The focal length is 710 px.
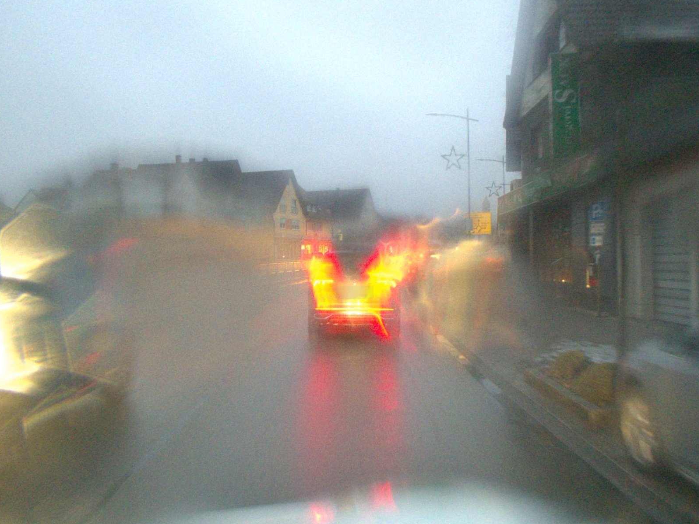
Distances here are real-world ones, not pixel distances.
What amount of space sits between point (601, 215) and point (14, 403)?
13855 mm

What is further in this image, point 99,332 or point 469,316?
point 469,316

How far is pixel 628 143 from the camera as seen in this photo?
731 centimetres

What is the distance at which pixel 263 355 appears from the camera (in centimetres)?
1097

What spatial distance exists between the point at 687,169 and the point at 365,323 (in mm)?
6056

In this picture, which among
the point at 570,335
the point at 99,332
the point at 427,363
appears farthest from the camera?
the point at 570,335

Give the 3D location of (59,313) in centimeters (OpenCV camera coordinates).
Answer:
(-239, 40, 591)

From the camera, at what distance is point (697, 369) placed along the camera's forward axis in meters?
4.32

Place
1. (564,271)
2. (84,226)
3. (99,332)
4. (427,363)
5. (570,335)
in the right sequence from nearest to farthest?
(99,332) → (427,363) → (570,335) → (564,271) → (84,226)

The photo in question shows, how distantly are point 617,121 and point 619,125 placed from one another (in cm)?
7

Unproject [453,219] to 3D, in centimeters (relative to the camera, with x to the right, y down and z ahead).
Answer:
(727, -284, 4988)

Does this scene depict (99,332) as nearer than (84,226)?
Yes

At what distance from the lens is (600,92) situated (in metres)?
7.39

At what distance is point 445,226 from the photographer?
4988cm

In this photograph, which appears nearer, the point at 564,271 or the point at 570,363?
the point at 570,363

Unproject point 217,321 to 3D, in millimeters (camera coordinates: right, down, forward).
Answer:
(-3054, 1316, 16490)

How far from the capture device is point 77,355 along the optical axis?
6160mm

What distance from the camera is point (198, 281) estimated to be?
24.7 meters

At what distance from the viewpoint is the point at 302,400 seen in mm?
7705

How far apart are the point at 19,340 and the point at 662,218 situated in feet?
43.9

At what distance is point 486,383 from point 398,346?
408 cm

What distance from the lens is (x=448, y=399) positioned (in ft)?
25.3

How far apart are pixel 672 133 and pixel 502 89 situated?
2060mm
